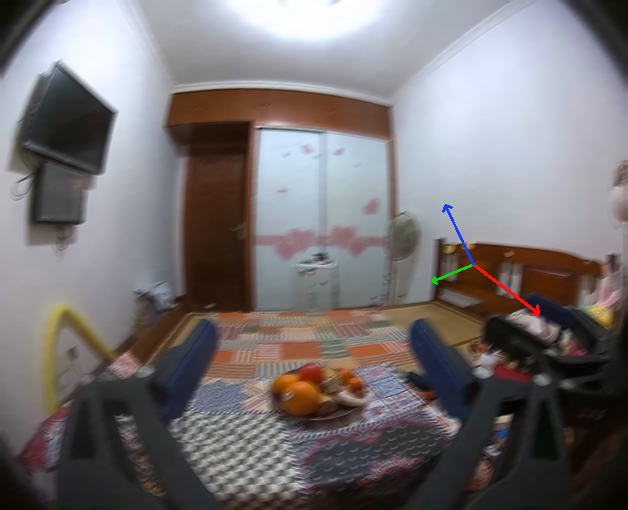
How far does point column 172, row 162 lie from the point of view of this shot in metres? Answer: Around 2.37 m.
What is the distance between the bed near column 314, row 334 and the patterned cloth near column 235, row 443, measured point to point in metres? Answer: Around 0.95 m.
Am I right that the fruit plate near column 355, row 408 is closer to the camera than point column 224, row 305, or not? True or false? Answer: True.
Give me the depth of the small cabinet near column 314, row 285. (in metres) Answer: Around 2.04 m.
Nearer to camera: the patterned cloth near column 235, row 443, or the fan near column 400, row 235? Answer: The patterned cloth.
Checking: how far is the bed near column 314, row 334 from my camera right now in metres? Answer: Around 1.22 m.
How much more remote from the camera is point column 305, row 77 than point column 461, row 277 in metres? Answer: Around 0.54 m.
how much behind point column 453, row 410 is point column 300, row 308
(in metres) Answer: Around 1.99 m.
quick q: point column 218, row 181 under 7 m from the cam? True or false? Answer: True.
